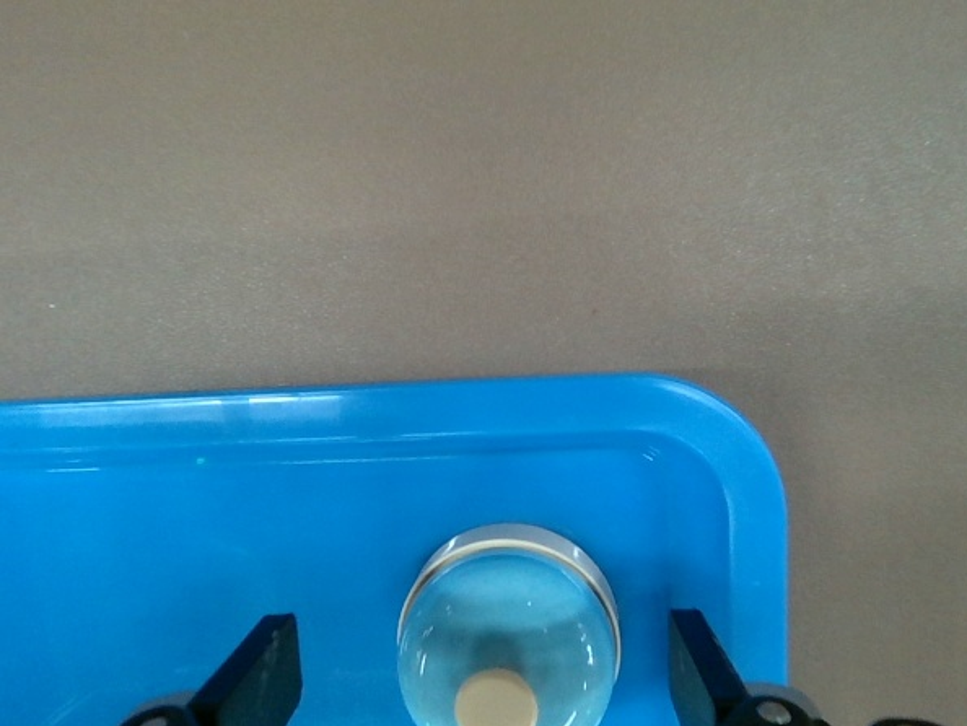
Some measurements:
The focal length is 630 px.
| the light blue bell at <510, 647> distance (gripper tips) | 0.013 metres |
